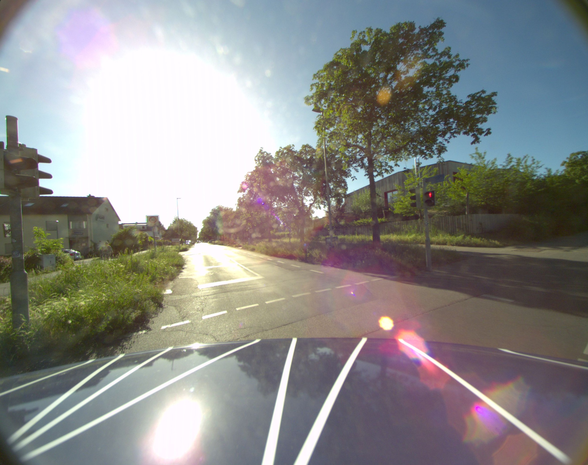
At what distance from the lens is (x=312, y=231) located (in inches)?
1526

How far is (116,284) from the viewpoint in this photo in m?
6.57

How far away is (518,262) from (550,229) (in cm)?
1507

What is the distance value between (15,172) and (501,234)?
2246cm

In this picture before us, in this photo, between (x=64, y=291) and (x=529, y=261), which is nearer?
(x=64, y=291)

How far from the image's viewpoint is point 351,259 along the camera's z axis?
945 cm

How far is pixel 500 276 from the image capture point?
6.63 metres

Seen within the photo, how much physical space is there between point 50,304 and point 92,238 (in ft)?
112

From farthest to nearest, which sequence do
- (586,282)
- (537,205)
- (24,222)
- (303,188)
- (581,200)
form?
1. (24,222)
2. (581,200)
3. (537,205)
4. (303,188)
5. (586,282)

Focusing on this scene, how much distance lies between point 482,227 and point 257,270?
16.2 meters

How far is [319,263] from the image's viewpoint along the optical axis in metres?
10.8

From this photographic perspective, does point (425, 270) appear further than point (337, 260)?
No

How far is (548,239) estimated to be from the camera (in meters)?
15.1

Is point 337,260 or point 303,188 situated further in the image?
point 303,188

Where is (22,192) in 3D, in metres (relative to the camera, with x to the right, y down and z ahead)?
(-3.90, -0.60, 2.95)

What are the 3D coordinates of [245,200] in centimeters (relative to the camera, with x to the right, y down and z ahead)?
(-681, -475, 2831)

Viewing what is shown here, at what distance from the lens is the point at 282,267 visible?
1073cm

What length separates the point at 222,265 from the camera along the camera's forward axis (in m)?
12.7

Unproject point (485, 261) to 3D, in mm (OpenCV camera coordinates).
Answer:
(8195, 1143, 8900)

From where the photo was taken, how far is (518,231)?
13.5m

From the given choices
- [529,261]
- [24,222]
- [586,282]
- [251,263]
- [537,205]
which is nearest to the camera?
[586,282]

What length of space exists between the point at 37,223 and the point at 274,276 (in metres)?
38.5

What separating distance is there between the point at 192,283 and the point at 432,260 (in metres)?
9.67
